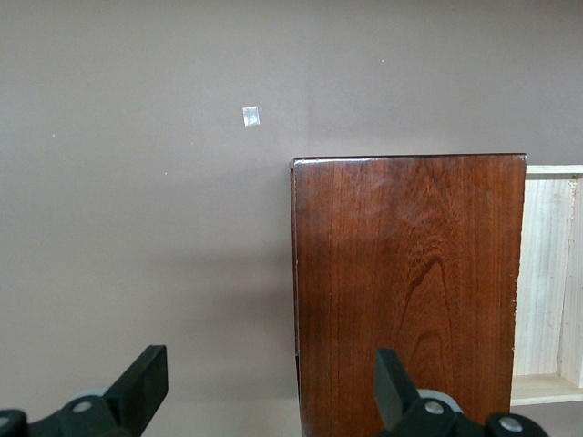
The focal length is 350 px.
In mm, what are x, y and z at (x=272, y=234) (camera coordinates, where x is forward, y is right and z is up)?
(594, -36, -20)

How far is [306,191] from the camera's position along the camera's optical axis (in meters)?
0.376

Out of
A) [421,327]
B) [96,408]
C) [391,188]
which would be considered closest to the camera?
[96,408]

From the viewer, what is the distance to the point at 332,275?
391 mm

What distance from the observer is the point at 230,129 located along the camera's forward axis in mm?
566

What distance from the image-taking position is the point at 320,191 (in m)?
0.377

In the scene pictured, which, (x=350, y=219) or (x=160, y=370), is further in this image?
(x=350, y=219)

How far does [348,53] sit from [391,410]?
1.809 feet

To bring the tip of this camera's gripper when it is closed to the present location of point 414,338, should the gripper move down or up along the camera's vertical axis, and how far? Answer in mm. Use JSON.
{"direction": "down", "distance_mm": 72}

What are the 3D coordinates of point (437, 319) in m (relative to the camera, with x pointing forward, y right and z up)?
(0.405, 0.165, -0.111)

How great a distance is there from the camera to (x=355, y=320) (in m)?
0.400

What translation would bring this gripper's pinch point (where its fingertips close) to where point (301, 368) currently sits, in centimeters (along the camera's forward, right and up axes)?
(24.1, 1.8, -10.6)

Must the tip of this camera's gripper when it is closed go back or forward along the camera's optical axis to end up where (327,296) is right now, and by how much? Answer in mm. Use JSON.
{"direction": "forward", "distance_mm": 230}

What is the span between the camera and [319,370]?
40.6 centimetres

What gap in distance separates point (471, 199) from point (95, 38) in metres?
0.583

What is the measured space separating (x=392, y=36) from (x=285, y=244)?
1.232 ft

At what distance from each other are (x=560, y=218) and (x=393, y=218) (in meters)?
0.286

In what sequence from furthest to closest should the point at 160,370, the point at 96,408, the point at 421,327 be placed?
the point at 421,327 > the point at 160,370 > the point at 96,408

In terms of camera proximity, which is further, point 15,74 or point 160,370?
point 15,74

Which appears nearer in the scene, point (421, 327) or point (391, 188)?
point (391, 188)

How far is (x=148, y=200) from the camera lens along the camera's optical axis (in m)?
0.576

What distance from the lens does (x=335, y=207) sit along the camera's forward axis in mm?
380

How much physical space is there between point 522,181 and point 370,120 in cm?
25.7

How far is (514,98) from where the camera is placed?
22.87 inches

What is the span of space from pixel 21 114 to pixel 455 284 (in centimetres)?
67.3

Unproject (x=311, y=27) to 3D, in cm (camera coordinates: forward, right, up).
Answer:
(54.9, 2.8, 30.5)

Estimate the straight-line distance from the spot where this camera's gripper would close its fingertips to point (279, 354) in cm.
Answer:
49.2
